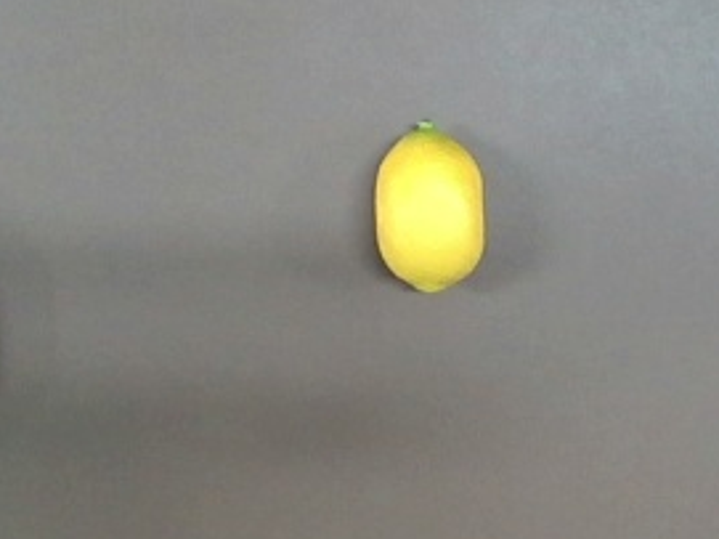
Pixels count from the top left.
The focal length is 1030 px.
(1) Depth reading at the spot at (181, 436)?
Solution: 63.9 cm
(2) What's the camera depth reading for the spot at (712, 402)?
Solution: 59.4 cm
(3) What's the depth to the spot at (38, 402)?
Solution: 64.7 cm
(4) distance camera the spot at (351, 160)
Solution: 60.1 cm
